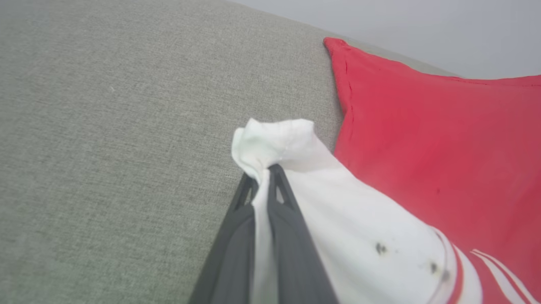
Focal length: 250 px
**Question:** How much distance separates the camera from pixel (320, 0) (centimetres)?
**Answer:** 50.1

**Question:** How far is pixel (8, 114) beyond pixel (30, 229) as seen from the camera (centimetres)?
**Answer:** 3.6

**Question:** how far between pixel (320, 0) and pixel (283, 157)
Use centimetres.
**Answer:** 51.6

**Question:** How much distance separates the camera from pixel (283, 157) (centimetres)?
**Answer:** 9.9

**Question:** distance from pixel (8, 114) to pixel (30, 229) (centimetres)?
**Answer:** 8.8

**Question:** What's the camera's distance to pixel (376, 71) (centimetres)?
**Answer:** 27.5

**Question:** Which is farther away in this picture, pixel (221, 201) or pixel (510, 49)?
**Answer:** pixel (510, 49)

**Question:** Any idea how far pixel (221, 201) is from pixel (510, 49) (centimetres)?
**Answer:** 70.4

